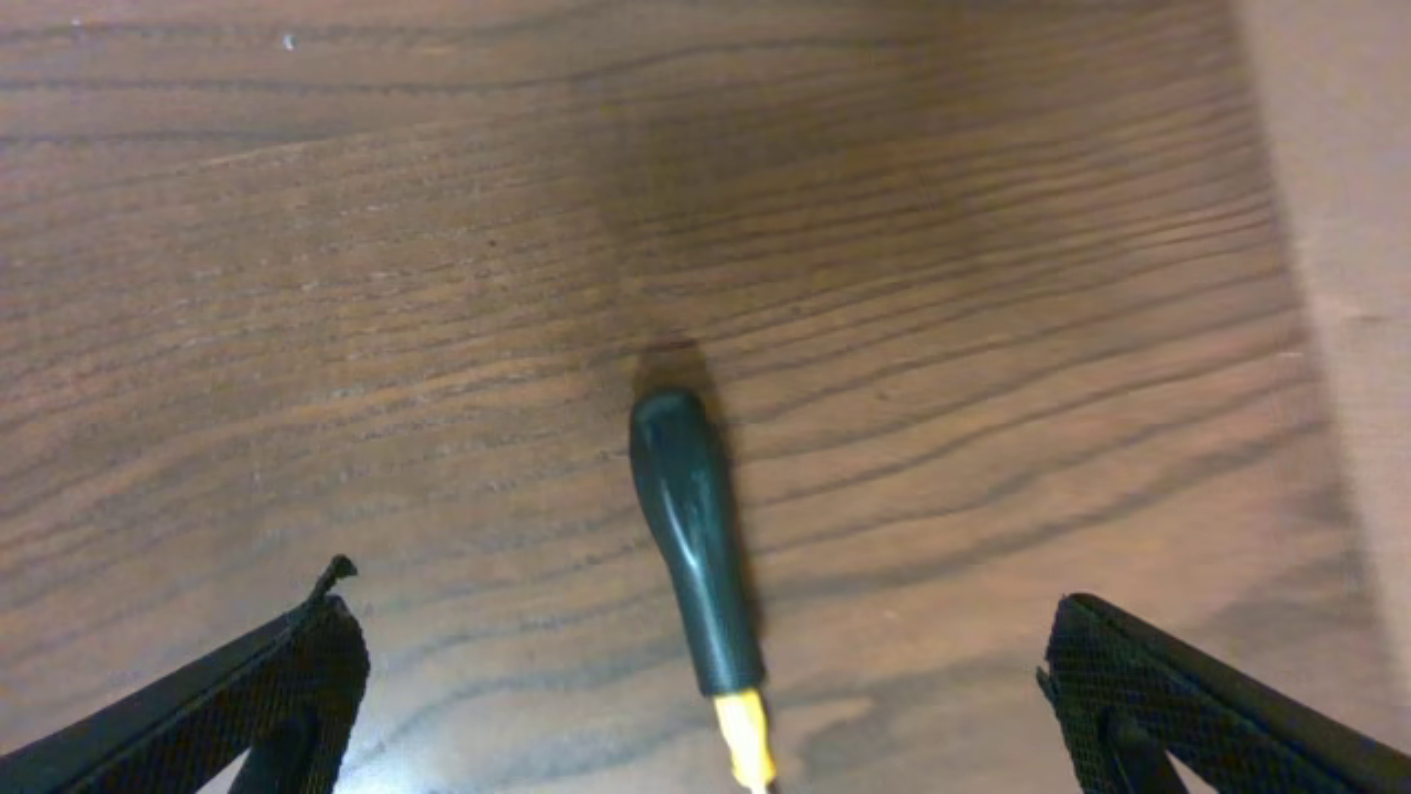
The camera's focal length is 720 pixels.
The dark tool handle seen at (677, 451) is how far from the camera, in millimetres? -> It's roughly 171 millimetres from the lens.
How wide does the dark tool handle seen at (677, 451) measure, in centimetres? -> It's about 1.9 centimetres across.
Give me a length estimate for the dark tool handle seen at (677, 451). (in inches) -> Estimated 2.9 inches.
